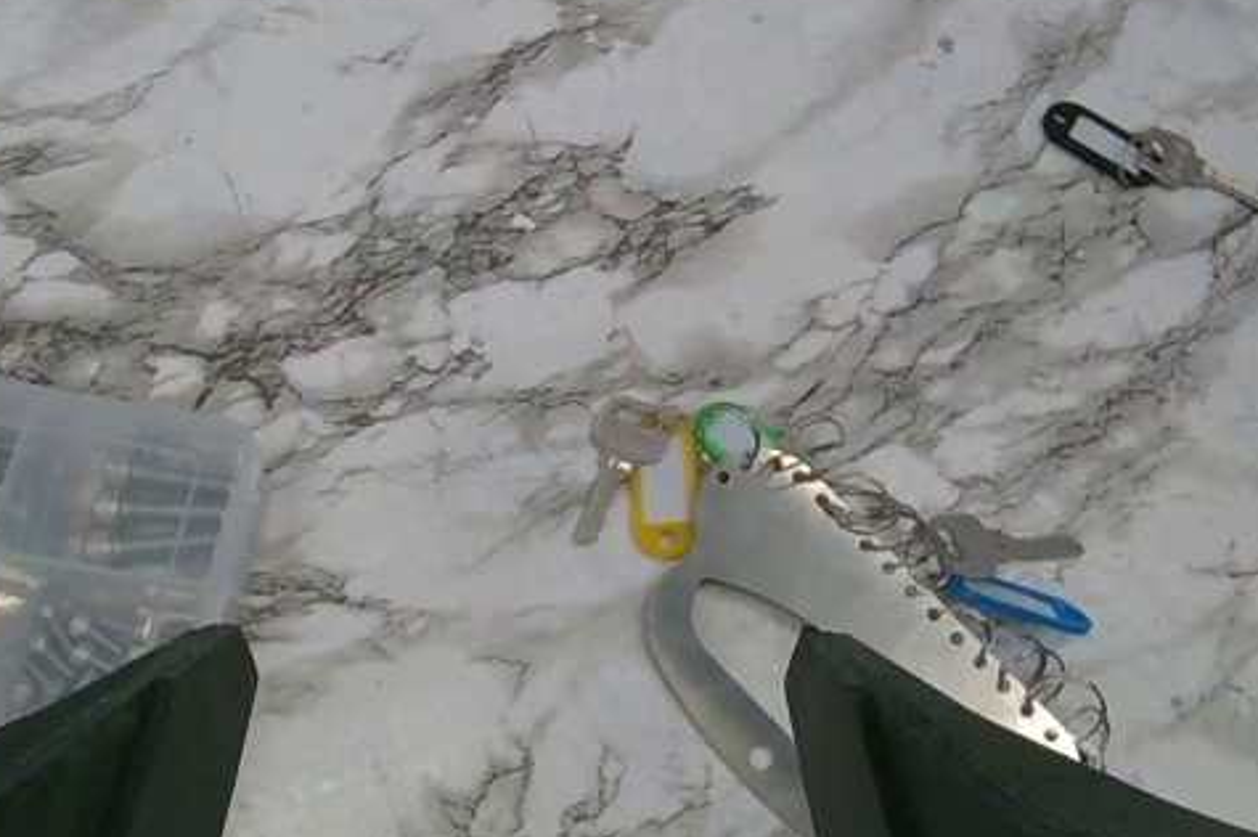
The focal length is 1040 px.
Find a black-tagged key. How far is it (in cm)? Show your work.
Pixel: (1105, 147)
Edge pixels: (1046, 111), (1148, 172)
Apparent size = sqrt((1148 - 1046)**2 + (172 - 111)**2) = 119 px
Physical size ~ 4.4 cm
Distance from the camera = focal length * physical size / apparent size = 1040 * 4.4 / 119 = 38.5 cm
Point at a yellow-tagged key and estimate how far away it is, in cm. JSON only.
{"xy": [666, 486], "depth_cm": 34.3}
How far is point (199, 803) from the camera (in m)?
0.131
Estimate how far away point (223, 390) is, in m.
0.347
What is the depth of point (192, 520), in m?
0.292
